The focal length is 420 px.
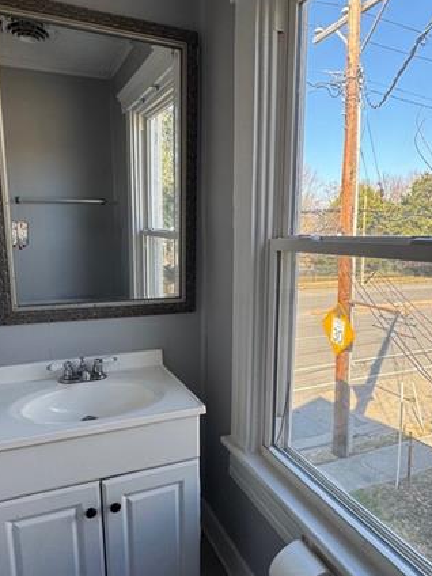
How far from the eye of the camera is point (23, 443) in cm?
107

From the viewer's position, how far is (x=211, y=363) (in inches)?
65.9

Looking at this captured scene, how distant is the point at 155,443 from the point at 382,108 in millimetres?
1065

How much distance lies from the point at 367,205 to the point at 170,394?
2.77 feet

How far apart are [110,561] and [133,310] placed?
843 mm

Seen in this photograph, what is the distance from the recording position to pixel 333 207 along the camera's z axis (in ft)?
3.59

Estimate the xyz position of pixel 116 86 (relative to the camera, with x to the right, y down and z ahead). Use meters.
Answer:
(-0.36, -0.71, 1.55)

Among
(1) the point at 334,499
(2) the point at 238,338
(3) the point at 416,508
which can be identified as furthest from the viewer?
(2) the point at 238,338

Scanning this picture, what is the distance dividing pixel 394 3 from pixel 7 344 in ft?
4.76

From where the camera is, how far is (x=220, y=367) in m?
1.60

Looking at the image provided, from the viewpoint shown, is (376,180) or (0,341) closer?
(376,180)

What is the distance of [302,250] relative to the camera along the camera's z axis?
117 centimetres

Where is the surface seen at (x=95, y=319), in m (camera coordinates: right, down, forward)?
(-0.45, 0.13, 1.57)

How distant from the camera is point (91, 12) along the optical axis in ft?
4.74

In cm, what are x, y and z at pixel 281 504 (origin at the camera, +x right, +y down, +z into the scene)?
(19, 62, 116)

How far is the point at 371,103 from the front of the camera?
97cm

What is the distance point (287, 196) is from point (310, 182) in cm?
9

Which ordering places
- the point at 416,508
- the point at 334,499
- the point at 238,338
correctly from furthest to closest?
1. the point at 238,338
2. the point at 334,499
3. the point at 416,508

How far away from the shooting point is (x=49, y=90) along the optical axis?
145 centimetres

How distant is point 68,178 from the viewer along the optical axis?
150cm

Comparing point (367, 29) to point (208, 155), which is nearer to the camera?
point (367, 29)

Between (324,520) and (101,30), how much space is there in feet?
5.50

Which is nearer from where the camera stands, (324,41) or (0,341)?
(324,41)
